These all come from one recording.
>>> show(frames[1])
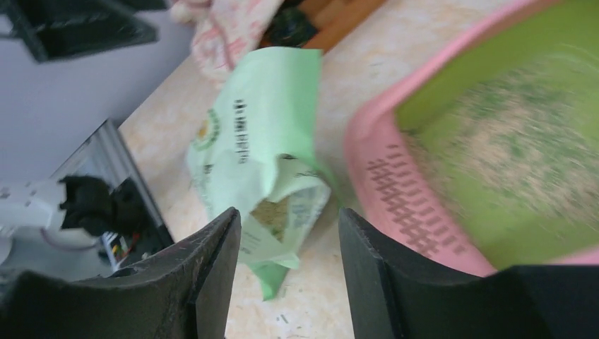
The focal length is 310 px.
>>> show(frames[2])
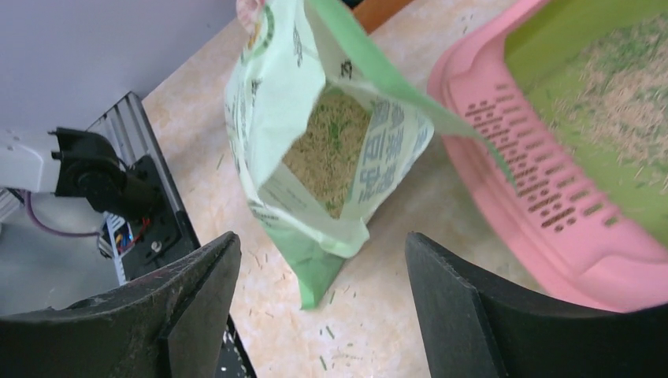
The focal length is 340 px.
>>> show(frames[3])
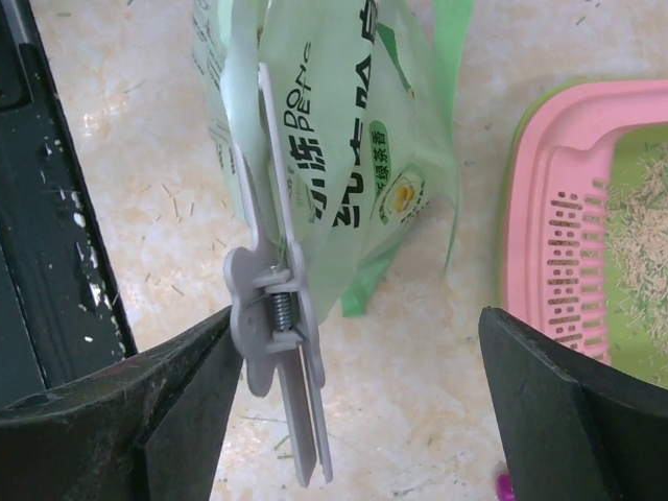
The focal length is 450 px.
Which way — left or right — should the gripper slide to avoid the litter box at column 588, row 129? Left
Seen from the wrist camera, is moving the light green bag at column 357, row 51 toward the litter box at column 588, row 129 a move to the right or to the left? Right
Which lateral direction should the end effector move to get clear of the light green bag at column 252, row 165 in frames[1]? Right
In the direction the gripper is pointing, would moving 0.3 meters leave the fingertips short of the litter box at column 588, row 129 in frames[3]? No
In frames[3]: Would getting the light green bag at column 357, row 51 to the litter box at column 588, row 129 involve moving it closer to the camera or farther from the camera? Farther
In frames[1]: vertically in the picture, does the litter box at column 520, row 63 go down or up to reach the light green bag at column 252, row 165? Down
